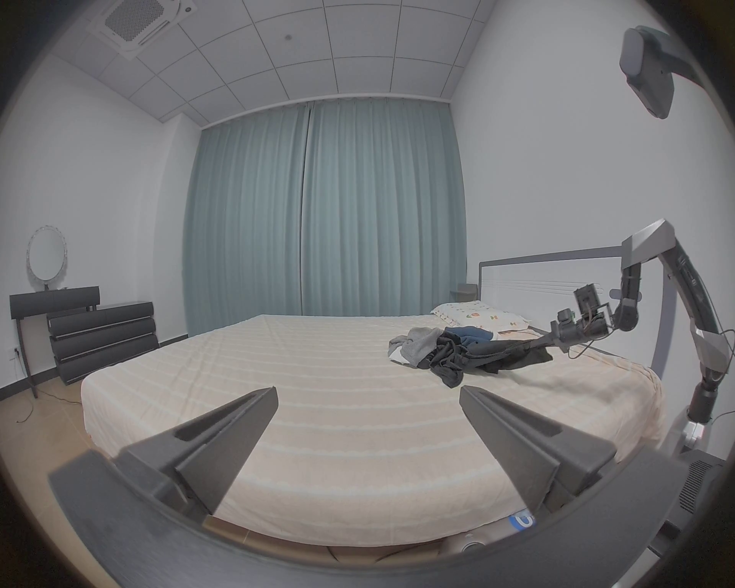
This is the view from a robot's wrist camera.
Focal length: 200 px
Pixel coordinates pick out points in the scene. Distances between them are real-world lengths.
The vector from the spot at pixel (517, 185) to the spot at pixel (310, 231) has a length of 5.9 feet.
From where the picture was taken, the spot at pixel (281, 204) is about 6.1 feet away.
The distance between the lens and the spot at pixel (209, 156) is 6.0 feet.
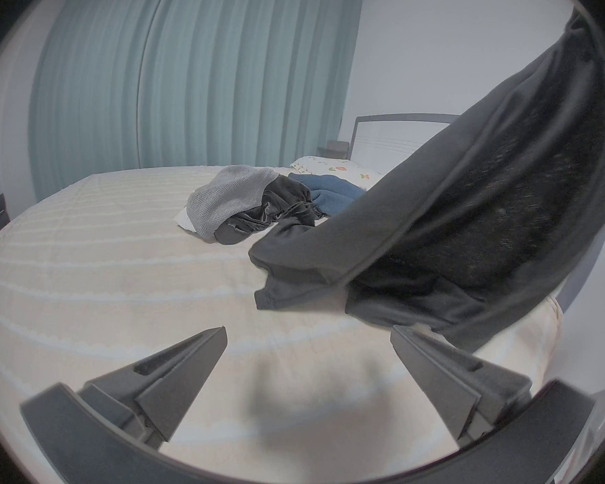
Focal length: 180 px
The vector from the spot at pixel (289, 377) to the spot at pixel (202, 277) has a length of 0.6 feet.
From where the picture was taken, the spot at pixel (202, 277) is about 0.7 feet away.
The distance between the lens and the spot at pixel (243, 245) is 1.0 feet.
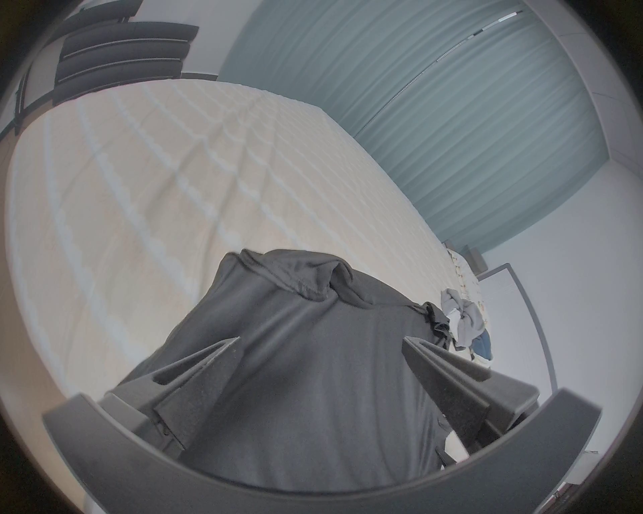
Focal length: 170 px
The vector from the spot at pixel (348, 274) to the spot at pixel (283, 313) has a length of 0.3 feet.
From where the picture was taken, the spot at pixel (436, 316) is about 1.3 feet away.
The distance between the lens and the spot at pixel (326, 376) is 0.6 feet.
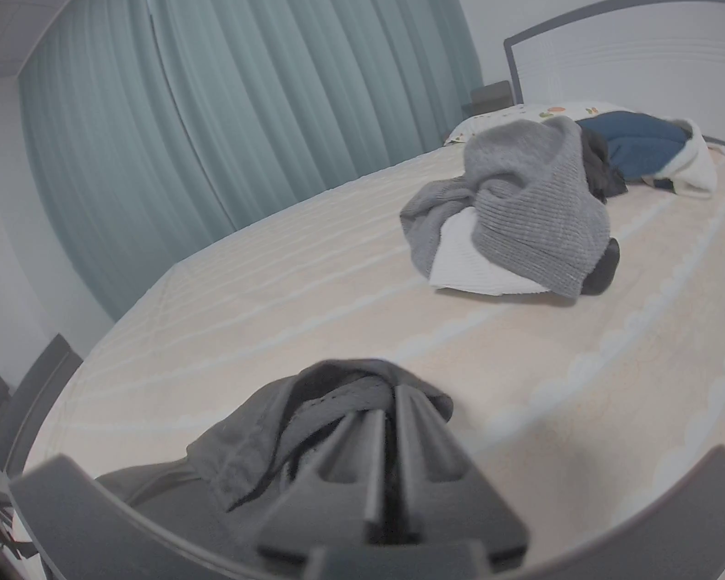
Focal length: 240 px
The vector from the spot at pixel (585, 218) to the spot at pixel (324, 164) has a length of 4.3 feet.
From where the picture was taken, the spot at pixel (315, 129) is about 3.5 feet away.
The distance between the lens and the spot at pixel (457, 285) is 0.6 feet.
